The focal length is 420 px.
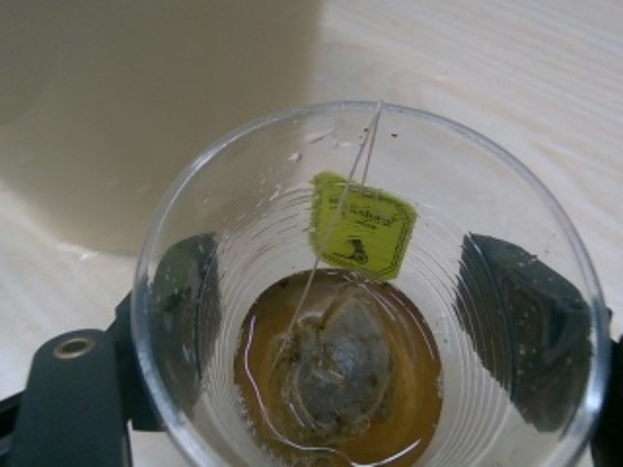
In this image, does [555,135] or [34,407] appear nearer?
[34,407]

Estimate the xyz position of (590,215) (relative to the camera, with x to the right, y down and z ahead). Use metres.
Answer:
(0.126, -0.008, 0.193)

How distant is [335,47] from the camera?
0.243 meters

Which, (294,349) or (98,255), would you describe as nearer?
(294,349)

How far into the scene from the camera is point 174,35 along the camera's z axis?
9.6 cm

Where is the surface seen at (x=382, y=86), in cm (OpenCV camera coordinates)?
(3.8, -7.9, 22.9)

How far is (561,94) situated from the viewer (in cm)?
23.4

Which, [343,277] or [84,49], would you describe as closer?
[84,49]

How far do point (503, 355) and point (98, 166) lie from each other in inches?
4.72

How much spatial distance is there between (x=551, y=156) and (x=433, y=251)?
0.126 metres

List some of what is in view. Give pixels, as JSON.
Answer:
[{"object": "wet teabag", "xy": [337, 366]}, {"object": "yellow-green tag", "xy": [363, 226]}, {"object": "clear plastic cup", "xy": [370, 292]}]

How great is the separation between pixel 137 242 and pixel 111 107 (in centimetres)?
6.5

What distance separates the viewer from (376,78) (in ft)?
0.760

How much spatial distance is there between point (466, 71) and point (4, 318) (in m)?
0.250

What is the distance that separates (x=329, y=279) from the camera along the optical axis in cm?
14.4

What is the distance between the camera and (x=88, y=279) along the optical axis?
0.532ft

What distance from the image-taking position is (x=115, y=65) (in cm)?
9.7

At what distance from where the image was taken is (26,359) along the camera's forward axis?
14.6 cm
